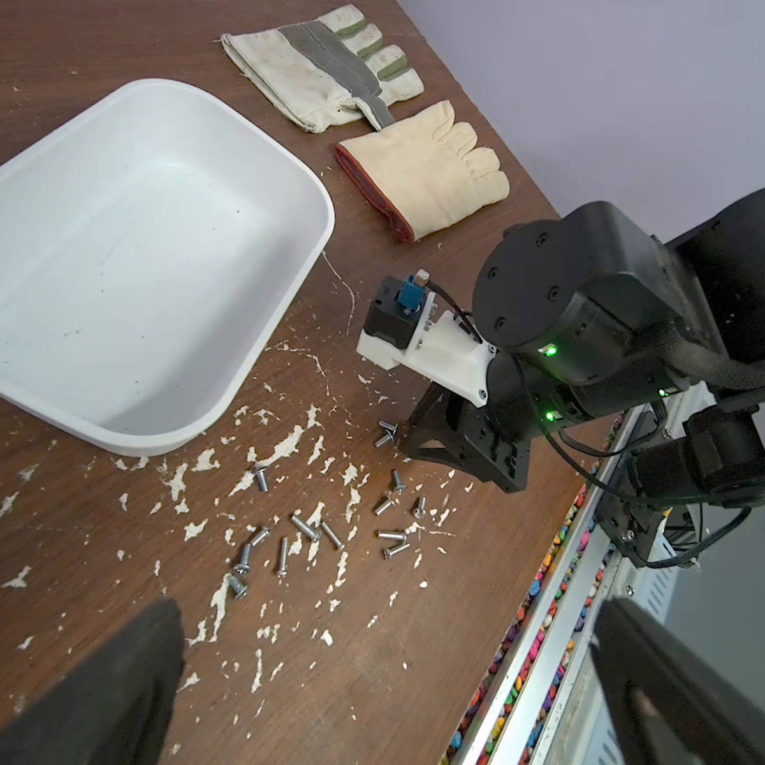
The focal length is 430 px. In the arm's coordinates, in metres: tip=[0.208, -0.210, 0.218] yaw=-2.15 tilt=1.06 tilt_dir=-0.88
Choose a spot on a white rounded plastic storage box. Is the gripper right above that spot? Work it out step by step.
White rounded plastic storage box: at (100, 282)
Spot straight below the gripper: (222, 631)
Error right in the picture ≈ -0.116 m
Error up in the picture ≈ 0.193 m
Picture right, in the arm's axes = (cos(yaw), sin(yaw)) = (cos(-2.15), sin(-2.15)) = (-0.547, -0.837)
Picture up, in the arm's axes = (-sin(yaw), cos(yaw)) = (0.837, -0.547)
Move = error right × picture right + error up × picture up = -0.116 × (-0.547, -0.837) + 0.193 × (0.837, -0.547) = (0.225, -0.008) m
New position = tip + move = (0.208, -0.210) + (0.225, -0.008) = (0.433, -0.218) m
Distance to move = √(0.225² + (-0.008)²) = 0.225 m
Lined up (within 0.02 m)? 0.225 ≥ 0.02, so no
